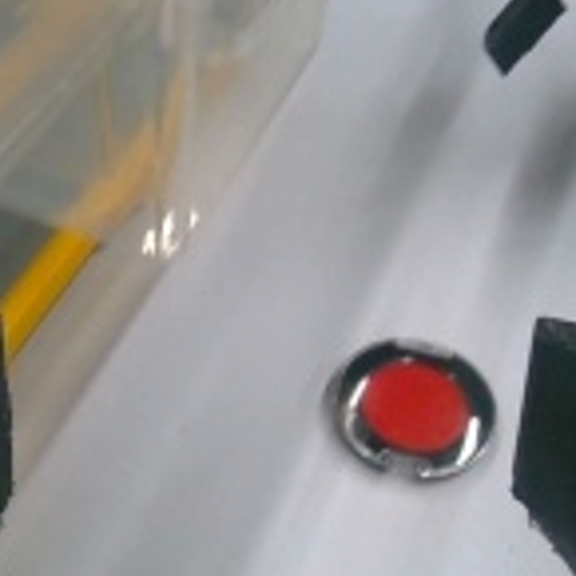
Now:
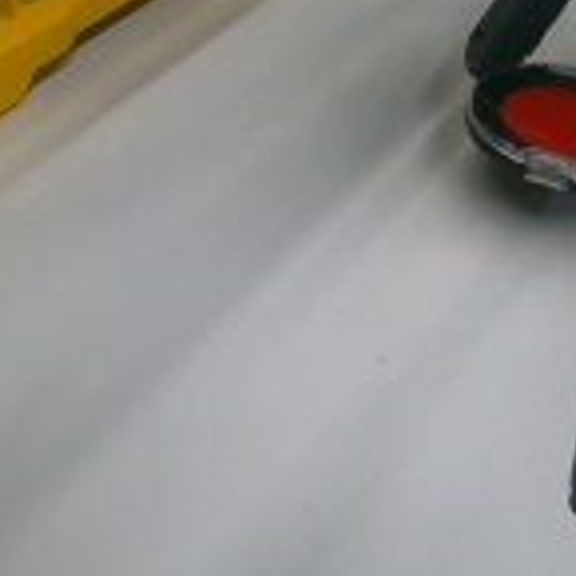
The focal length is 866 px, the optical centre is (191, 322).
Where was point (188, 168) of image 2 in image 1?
[137, 480]
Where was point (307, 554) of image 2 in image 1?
out of view
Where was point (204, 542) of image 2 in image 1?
out of view
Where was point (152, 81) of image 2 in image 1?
[84, 384]
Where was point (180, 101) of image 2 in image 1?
[113, 402]
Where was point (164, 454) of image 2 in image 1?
out of view
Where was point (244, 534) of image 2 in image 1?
out of view
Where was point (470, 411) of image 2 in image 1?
out of view
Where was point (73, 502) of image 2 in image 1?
out of view
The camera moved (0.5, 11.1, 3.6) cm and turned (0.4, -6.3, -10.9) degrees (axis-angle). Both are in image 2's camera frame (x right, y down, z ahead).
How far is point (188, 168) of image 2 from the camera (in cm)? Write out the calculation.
Match in image 1: (137, 480)
Lens distortion: small
Without the rotation = (137, 480) rotated by (-0.4, 6.3, 10.9) degrees = (202, 482)
Shift in y = 482 - 168 = 314 px
Pixels from centre = 482 - 322 = 160 px
Depth = (focal length * move down - pixels from centre * move ahead) / shift = (866 * 11.1 - 160 * 3.6) / 314 = (9612.6 - 576) / 314 = 9036.6 / 314 = 28.8 cm
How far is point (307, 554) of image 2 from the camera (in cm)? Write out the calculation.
Match in image 1: out of view, so can't triangulate
Depth by eye ~ 20.4 cm
